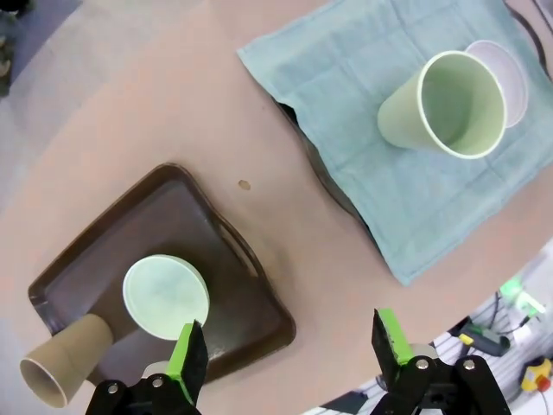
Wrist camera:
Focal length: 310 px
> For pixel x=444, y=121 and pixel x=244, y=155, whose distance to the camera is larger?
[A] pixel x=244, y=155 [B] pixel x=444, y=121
A
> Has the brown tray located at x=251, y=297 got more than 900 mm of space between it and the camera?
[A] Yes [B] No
B
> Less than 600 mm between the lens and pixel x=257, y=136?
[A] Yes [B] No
A
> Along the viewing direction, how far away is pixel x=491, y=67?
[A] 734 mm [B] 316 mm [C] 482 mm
B
